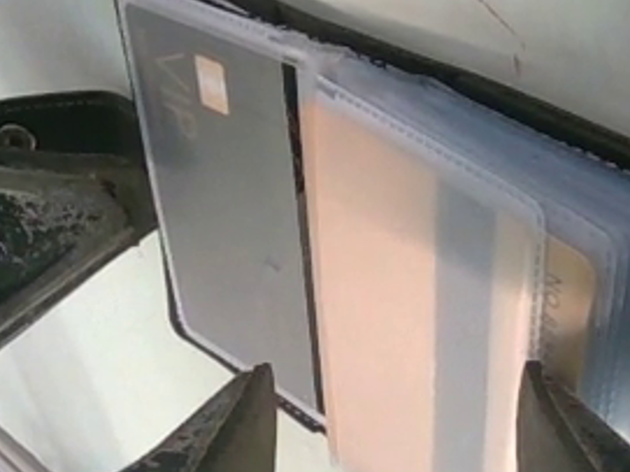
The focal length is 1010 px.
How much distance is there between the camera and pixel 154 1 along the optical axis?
0.21m

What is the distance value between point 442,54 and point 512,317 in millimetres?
43

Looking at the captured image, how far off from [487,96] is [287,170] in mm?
51

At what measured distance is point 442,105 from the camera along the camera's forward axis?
15.5cm

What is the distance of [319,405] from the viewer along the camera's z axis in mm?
219

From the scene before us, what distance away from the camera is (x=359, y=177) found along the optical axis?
0.553ft

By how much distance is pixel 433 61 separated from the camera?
0.16 meters

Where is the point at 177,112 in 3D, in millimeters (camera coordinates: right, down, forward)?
(-28, -26, 217)

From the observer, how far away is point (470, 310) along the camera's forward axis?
6.13 inches

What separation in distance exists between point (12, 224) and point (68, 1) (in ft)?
0.23

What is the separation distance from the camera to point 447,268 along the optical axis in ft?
0.51

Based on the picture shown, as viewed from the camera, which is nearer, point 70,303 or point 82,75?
point 82,75

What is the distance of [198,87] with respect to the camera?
20.6 cm

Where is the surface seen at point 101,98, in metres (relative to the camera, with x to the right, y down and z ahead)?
(-0.053, -0.034, 0.258)

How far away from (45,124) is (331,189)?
11.0 cm

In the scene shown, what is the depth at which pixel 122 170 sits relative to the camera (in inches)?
9.70

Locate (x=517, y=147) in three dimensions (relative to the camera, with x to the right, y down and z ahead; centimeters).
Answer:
(2.9, -1.3, 14.4)

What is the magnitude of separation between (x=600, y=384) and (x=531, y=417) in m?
0.01

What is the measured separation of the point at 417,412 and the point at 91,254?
8.0cm
